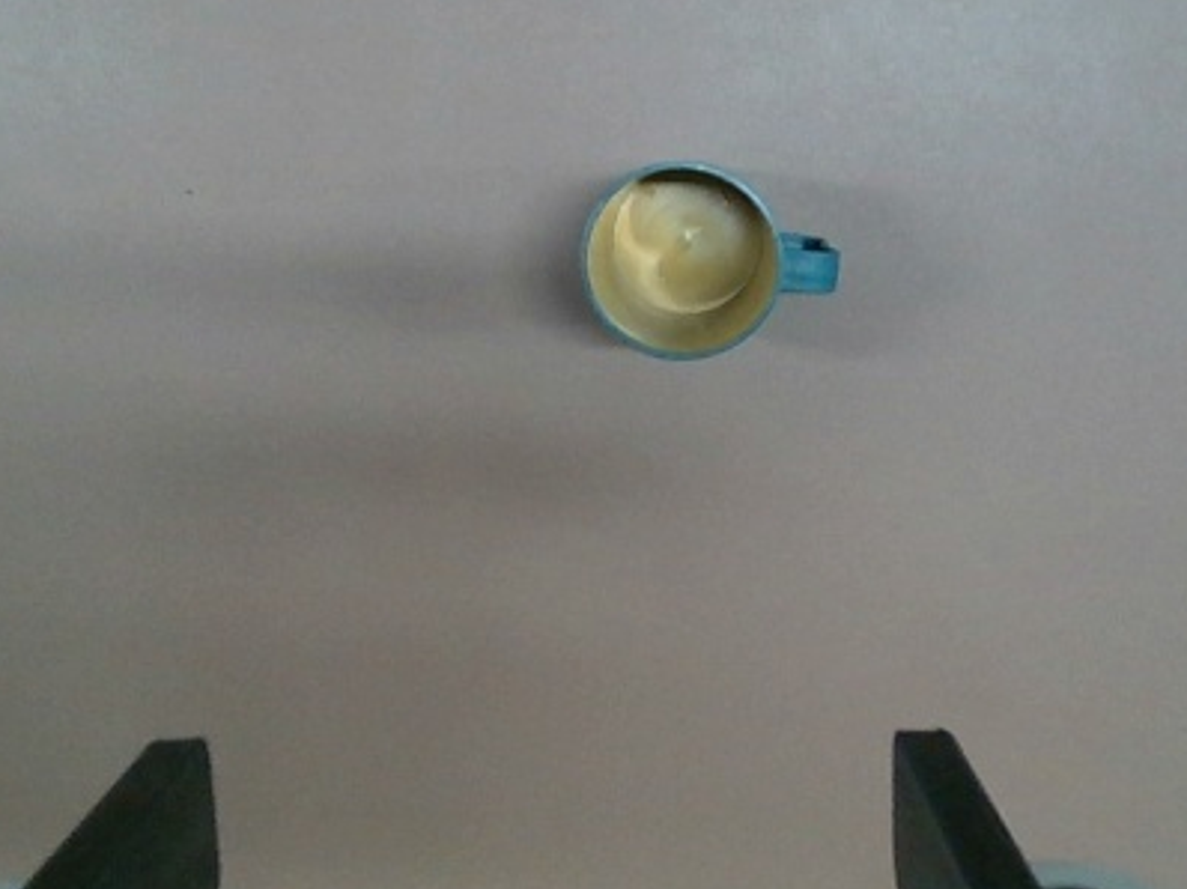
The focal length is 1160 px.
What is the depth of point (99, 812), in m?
0.13
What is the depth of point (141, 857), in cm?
12.6
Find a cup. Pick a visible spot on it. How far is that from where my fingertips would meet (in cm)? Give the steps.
Where the fingertips would meet: at (560, 750), depth ≈ 16.4 cm
Cup: at (693, 264), depth ≈ 56.3 cm
Forward = object depth - fingertip depth = 56.3 - 16.4 = 39.9 cm
Right of the fingertips ≈ 3.8 cm
Down from the fingertips ≈ -9.2 cm
Straight-line distance = √(forward² + right² + down²) = √(39.9² + 3.8² + (-9.2)²) = 41.1 cm
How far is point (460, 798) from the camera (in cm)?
61.9
